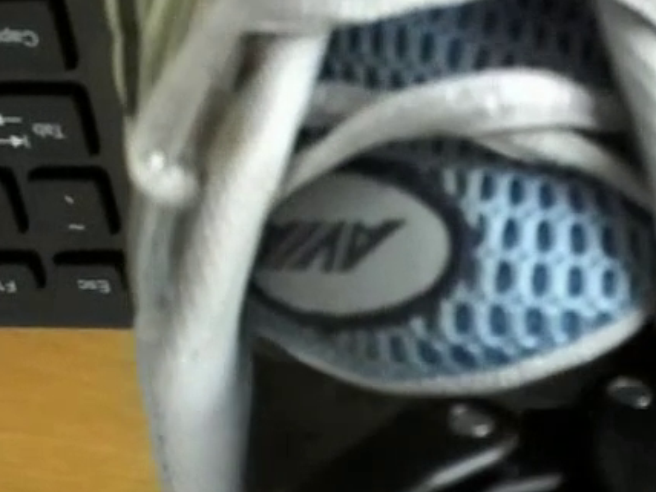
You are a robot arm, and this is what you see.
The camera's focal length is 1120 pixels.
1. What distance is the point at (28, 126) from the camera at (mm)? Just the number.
223
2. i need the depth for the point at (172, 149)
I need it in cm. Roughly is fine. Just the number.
13
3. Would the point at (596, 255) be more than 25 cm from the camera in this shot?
No.
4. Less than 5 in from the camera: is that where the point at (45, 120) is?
No.
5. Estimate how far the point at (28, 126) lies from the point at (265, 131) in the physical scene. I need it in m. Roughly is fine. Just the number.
0.11
